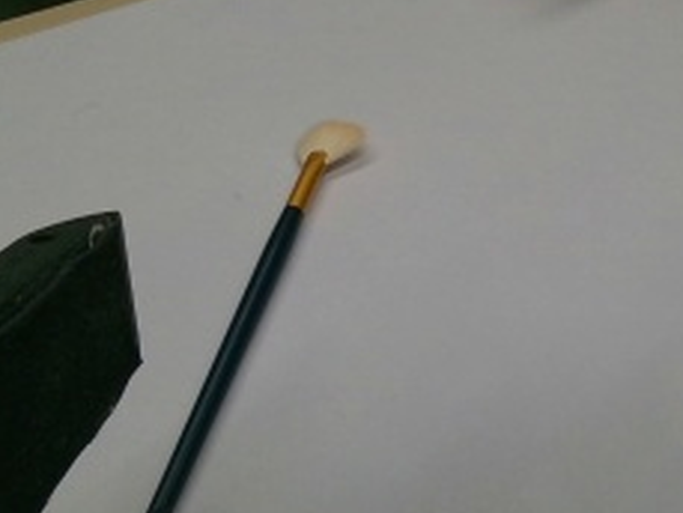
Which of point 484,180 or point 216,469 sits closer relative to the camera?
point 216,469

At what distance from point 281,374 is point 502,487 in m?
0.064

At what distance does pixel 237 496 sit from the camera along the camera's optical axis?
152 millimetres

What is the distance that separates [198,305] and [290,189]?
62 millimetres

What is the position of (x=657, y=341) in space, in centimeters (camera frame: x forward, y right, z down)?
(17.0, 8.7, 2.3)

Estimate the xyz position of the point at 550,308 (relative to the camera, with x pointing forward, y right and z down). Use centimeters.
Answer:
(18.3, 6.1, 1.5)

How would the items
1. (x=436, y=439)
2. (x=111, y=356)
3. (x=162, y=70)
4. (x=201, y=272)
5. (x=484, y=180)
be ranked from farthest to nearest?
(x=162, y=70), (x=484, y=180), (x=201, y=272), (x=436, y=439), (x=111, y=356)

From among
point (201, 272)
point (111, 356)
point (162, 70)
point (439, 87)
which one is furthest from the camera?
point (162, 70)

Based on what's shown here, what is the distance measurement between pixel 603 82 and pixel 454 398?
0.612 feet

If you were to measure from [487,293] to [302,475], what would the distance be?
0.076 meters

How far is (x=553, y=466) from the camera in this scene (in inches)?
5.79

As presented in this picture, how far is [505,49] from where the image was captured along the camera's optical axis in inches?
12.44

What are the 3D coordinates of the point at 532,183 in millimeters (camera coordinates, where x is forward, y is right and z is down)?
(229, 70, -27)

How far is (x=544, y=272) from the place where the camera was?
0.195 meters

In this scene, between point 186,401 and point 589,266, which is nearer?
point 186,401

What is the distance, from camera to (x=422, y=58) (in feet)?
1.038

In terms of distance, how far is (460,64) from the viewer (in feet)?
1.007

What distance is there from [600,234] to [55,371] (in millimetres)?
175

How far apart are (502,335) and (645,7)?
0.258 meters

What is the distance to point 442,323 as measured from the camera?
0.184 meters

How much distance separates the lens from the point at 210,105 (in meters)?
0.298

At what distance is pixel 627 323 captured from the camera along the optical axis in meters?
0.176

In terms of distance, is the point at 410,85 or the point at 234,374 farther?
the point at 410,85
